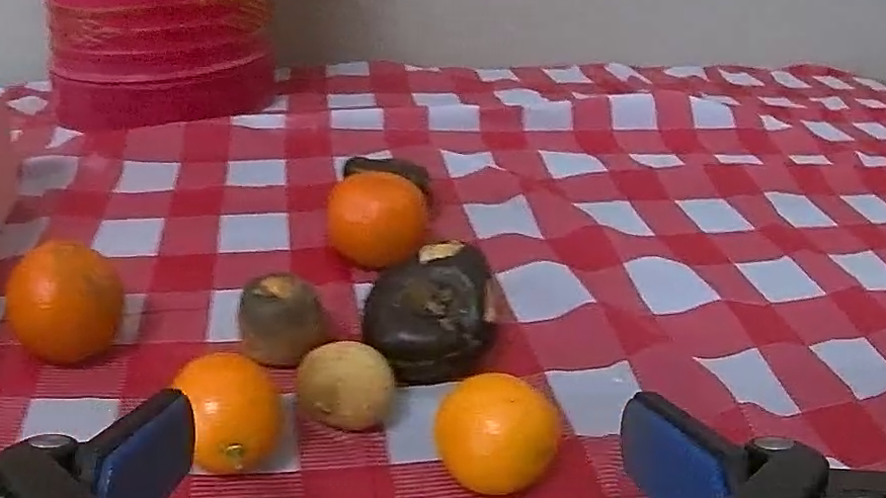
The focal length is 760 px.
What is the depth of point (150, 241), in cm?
31.6
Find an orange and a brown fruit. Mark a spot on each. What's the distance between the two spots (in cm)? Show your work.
Orange: at (496, 431), depth ≈ 18.6 cm
Brown fruit: at (344, 381), depth ≈ 20.7 cm
Gap in the image plane ≈ 4.1 cm
Depth gap = 20.7 - 18.6 = 2.1 cm
Straight-line distance = sqrt(gap in the image plane^2 + depth gap^2) = sqrt(4.1^2 + 2.1^2) = 4.6 cm
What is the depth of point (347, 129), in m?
0.424
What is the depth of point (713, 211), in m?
0.358
